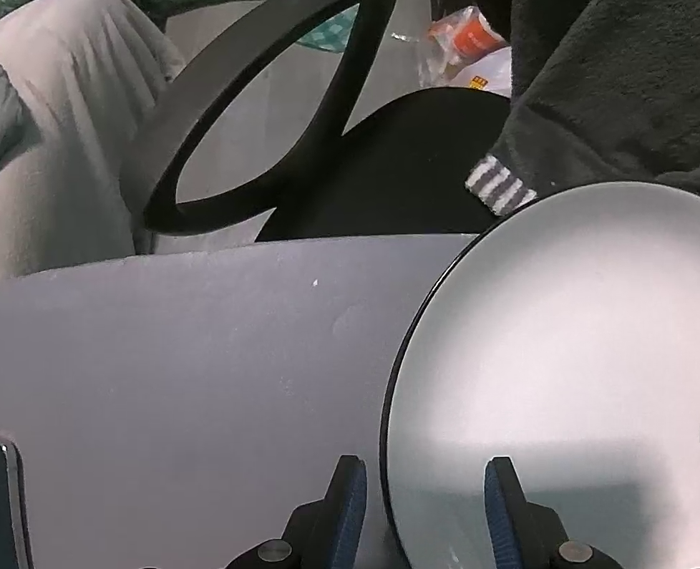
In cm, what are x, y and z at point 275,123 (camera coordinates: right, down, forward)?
(-17.9, -37.4, 96.3)

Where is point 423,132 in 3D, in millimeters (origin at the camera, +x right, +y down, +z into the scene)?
(68, -155, 419)

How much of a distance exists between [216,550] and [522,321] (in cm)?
14.5

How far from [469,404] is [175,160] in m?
0.235

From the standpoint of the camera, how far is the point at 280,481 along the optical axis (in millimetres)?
153

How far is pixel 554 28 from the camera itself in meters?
0.306

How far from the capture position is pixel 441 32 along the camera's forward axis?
853mm

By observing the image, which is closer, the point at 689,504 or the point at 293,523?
the point at 293,523

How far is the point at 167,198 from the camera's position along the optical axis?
274mm

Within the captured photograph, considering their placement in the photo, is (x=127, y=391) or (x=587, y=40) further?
(x=587, y=40)

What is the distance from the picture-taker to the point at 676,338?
0.124 m

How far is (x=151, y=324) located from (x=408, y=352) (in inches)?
4.38

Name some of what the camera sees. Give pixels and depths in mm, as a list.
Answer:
- black office chair (368, 174): 411 mm
- dark grey fleece (676, 16): 221 mm

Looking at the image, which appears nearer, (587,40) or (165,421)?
(165,421)

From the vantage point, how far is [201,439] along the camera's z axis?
15.8cm

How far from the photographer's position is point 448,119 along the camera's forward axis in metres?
0.422

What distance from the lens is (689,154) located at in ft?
0.977

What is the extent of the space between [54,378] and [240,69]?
0.218m
